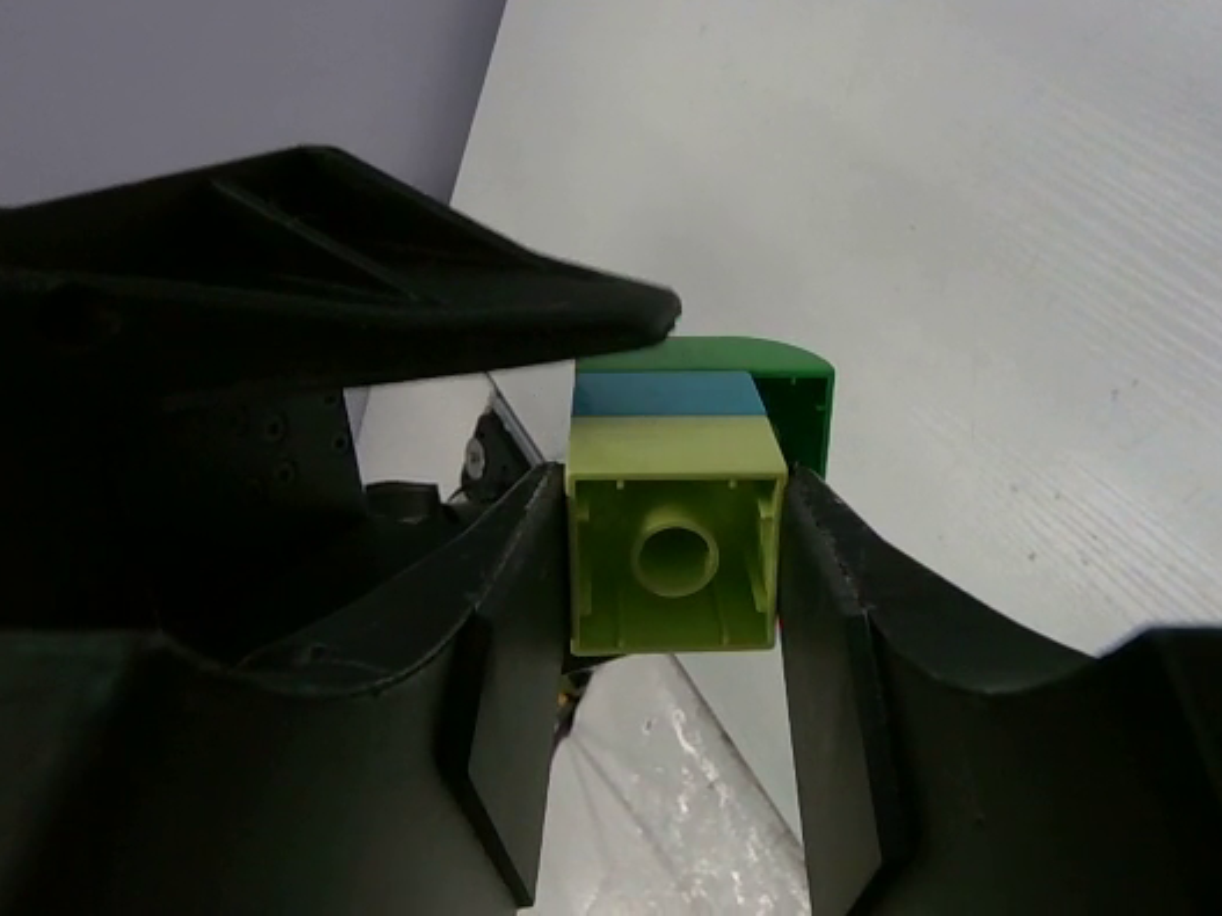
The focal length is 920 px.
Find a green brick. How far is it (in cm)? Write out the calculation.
Position in the image: (673, 497)
Edge pixels: (675, 418), (675, 650)
Span in pixels = 650 - 418 = 232 px
Physical span ~ 3.4 cm
Depth = focal length * physical span / span in pixels = 920 * 3.4 / 232 = 13.5 cm
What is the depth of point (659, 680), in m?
0.505
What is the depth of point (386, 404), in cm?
81.6
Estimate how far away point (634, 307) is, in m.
0.136
